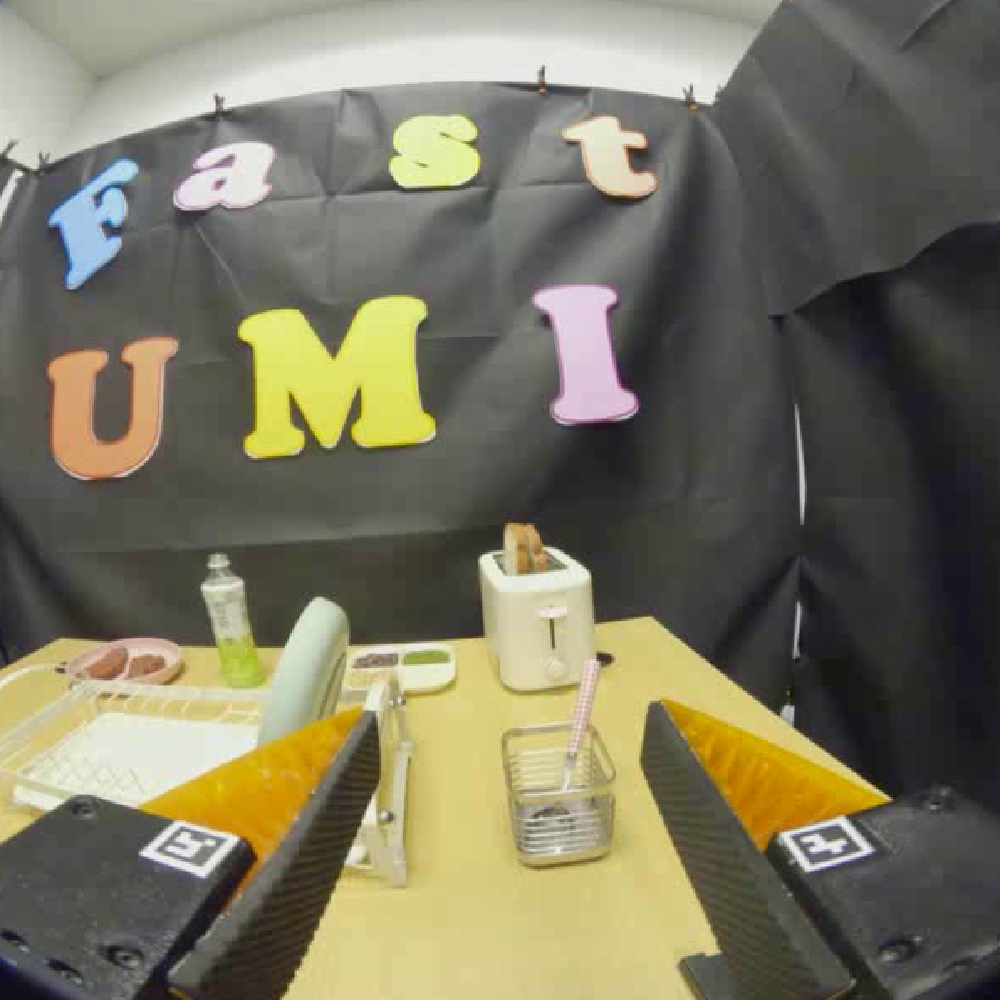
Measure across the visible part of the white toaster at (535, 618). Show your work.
Actual span ≈ 12.6 cm
Edge pixels: (484, 622), (591, 615)
Apparent span = √((591 - 484)² + (622 - 615)²) = 107 px
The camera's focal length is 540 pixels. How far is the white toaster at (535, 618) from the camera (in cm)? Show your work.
Distance = focal length × actual span / apparent span = 540 × 12.6 / 107 = 63.6 cm
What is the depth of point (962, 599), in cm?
56.5
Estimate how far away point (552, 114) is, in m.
0.963
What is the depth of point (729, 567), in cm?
97.4
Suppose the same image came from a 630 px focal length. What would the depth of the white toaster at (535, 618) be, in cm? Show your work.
Distance = focal length × actual span / apparent span = 630 × 12.6 / 107 = 74.2 cm
